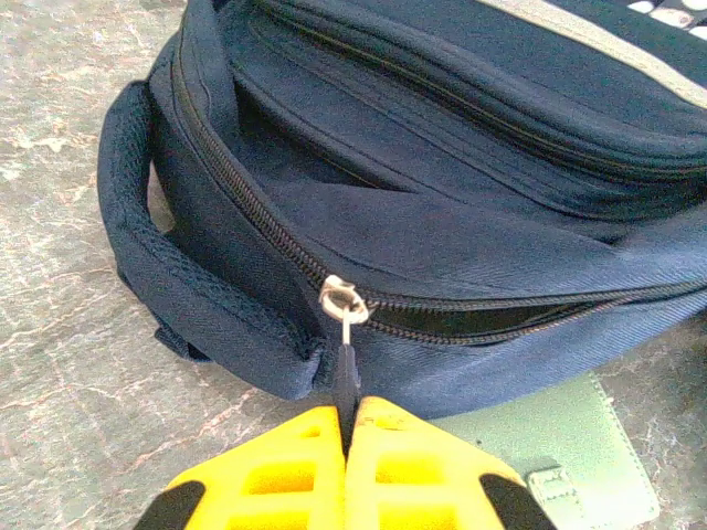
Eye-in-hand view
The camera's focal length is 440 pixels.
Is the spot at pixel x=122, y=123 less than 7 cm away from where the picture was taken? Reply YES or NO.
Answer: NO.
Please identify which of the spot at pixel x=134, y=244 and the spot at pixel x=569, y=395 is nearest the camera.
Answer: The spot at pixel x=134, y=244.
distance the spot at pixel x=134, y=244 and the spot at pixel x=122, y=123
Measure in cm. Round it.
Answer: 5 cm.
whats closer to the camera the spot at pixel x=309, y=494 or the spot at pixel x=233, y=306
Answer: The spot at pixel x=309, y=494.
